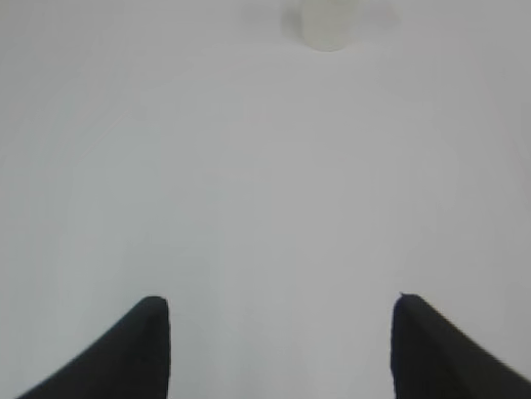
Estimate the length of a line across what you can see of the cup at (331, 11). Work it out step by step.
True size ≈ 6.1 cm
Endpoints: (299, 11), (357, 11)
Size in pixels = 357 − 299 = 58 px
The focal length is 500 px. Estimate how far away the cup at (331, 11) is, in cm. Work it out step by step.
Depth = focal length × true size / size in pixels = 500 × 6.1 / 58 = 52.6 cm
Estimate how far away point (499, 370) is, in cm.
8.3
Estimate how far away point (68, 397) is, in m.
0.075
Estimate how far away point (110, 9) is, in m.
0.605
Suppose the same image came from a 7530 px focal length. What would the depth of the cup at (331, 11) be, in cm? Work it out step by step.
Depth = focal length × true size / size in pixels = 7530 × 6.1 / 58 = 791.9 cm
